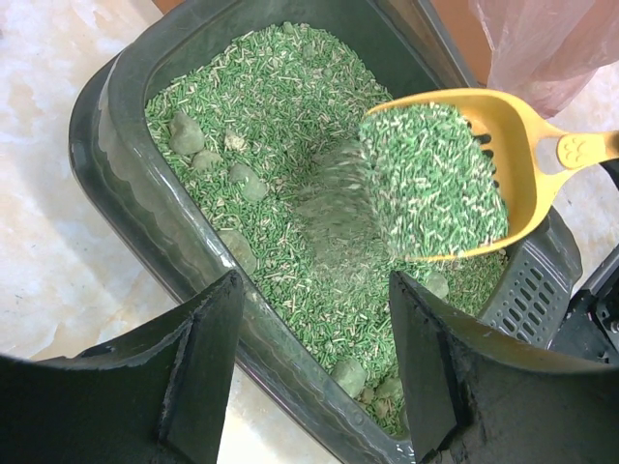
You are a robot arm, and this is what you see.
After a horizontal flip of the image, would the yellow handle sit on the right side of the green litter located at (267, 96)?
No.

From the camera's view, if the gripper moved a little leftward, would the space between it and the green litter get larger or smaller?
Smaller.

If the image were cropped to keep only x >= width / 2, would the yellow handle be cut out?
No.

